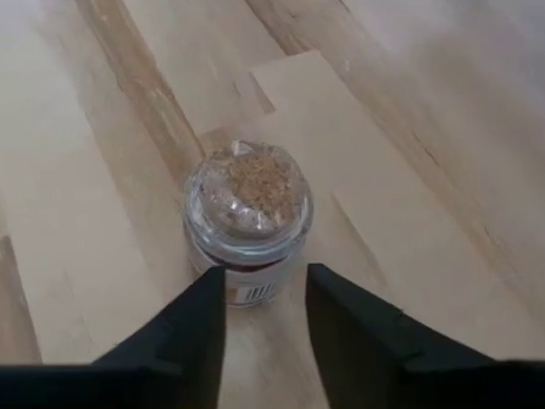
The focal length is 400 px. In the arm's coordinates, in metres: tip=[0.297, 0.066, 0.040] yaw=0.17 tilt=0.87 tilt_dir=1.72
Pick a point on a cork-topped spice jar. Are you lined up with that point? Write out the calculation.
Cork-topped spice jar: at (249, 199)
Where the gripper would land if it went straight down: (254, 326)
Error right in the image ≈ -0.006 m
Error up in the image ≈ 0.019 m
Image right, in the arm's axes = (cos(yaw), sin(yaw)) = (cos(0.17), sin(0.17)) = (0.986, 0.169)
Image up, in the arm's axes = (-sin(yaw), cos(yaw)) = (-0.169, 0.986)
Move = error right × image right + error up × image up = -0.006 × (0.986, 0.169) + 0.019 × (-0.169, 0.986) = (-0.009, 0.018) m
New position = tip + move = (0.297, 0.066) + (-0.009, 0.018) = (0.288, 0.084) m
Distance to move = √((-0.009)² + 0.018²) = 0.02012 m
Lined up (within 0.02 m)? 0.02012 ≥ 0.02, so no
